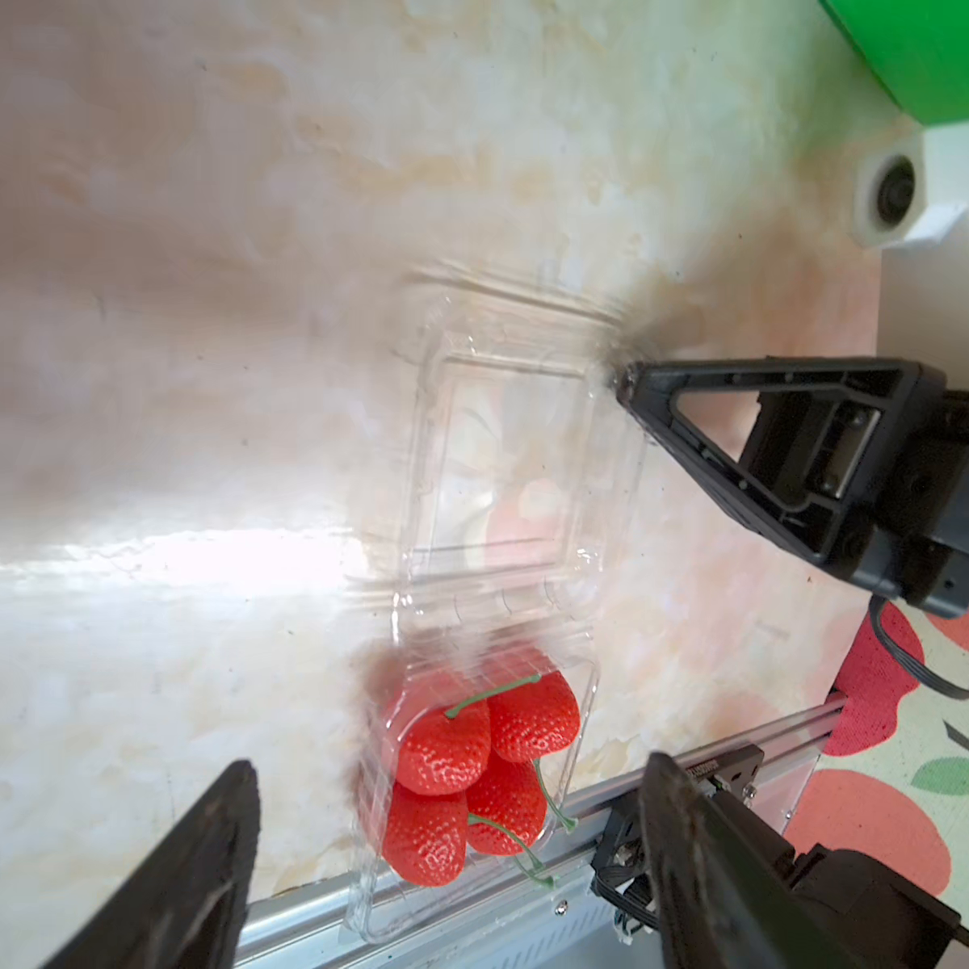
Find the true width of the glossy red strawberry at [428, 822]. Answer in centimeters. 2.9 cm
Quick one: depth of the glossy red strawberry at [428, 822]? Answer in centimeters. 18.7 cm
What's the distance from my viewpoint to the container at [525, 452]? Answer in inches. 8.0 in
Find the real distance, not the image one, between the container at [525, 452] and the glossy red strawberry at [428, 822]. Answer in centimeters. 12.6 cm
